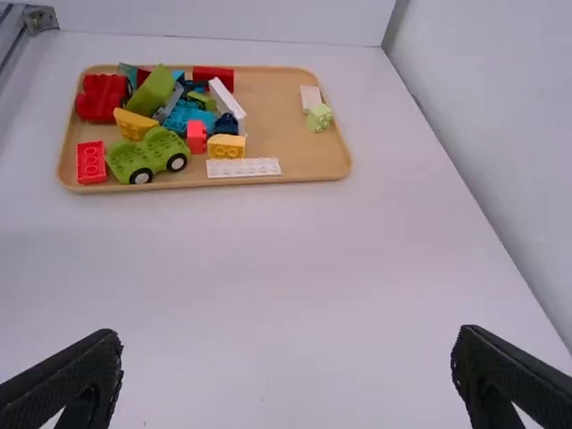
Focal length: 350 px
Operator: Is the flat red brick at [92, 161] positioned less than 20 centimeters from the arm's fingertips?
Options: Yes | No
Robot: No
